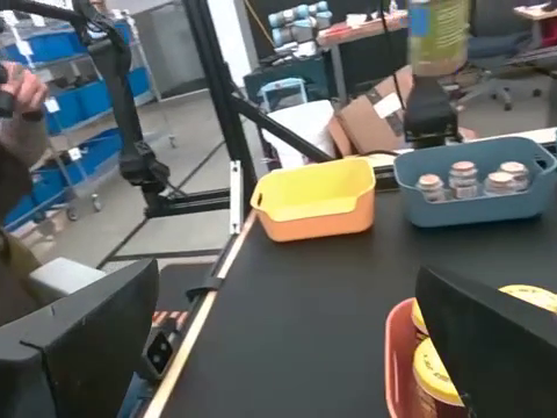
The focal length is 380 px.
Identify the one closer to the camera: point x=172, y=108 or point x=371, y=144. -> Point x=371, y=144
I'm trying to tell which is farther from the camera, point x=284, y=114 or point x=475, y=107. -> Point x=475, y=107
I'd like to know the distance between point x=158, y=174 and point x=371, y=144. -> Approx. 1.90 m
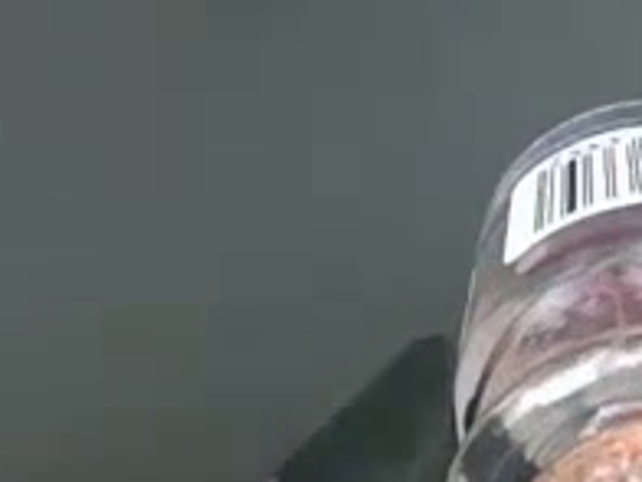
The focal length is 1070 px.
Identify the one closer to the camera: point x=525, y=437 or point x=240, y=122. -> Point x=525, y=437
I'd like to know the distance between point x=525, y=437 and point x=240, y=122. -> Approx. 0.18 m
